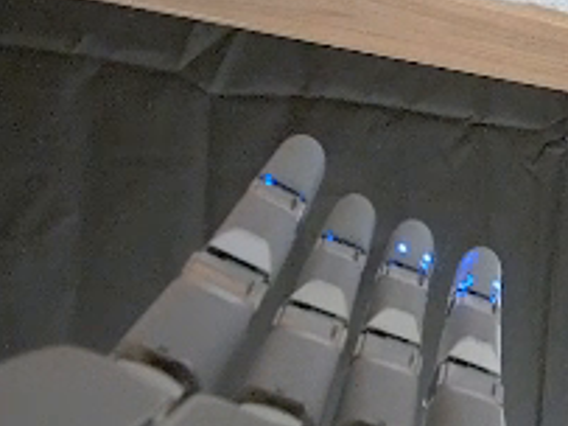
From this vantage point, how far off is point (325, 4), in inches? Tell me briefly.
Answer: In this image, the depth of point (325, 4) is roughly 22.2 inches.
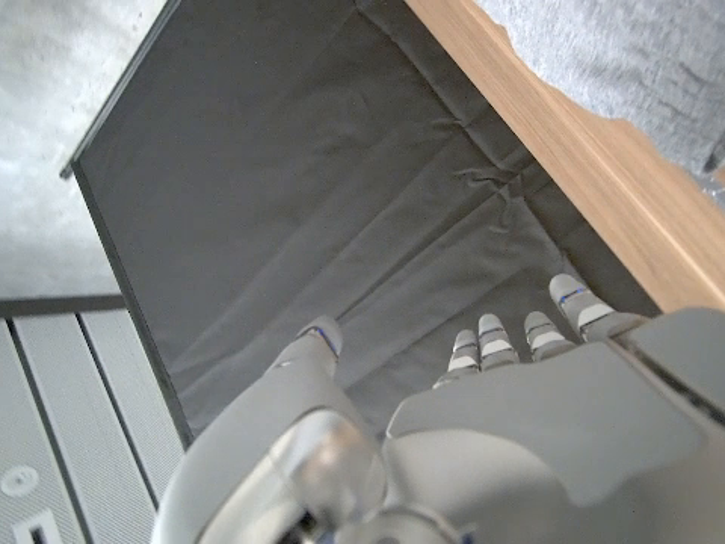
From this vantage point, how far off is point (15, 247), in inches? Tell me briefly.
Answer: In this image, the depth of point (15, 247) is roughly 45.5 inches.
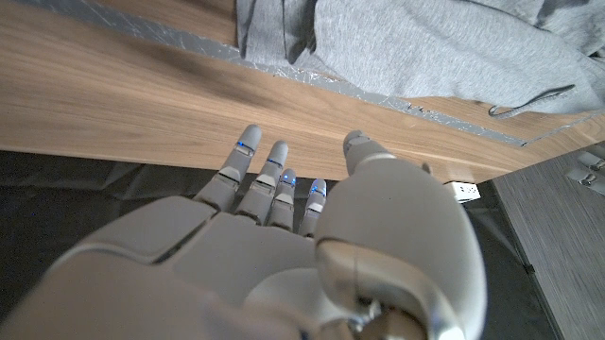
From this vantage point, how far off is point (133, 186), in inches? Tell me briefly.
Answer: In this image, the depth of point (133, 186) is roughly 13.9 inches.
